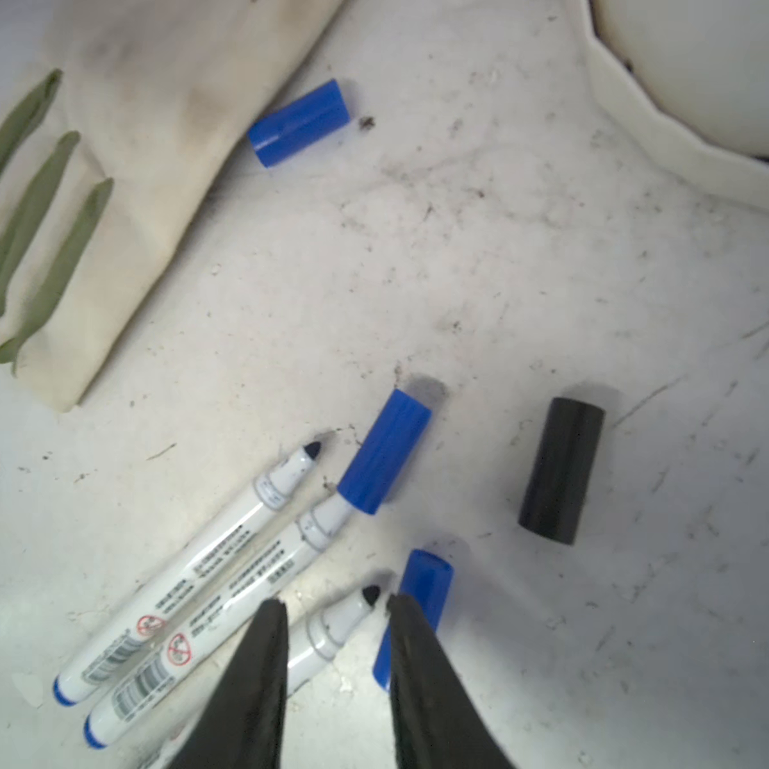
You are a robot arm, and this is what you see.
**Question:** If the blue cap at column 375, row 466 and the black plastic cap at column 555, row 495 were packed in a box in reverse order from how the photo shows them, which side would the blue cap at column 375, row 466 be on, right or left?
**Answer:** right

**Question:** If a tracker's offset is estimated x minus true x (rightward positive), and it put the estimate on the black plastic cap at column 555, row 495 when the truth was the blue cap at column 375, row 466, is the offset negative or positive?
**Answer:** positive

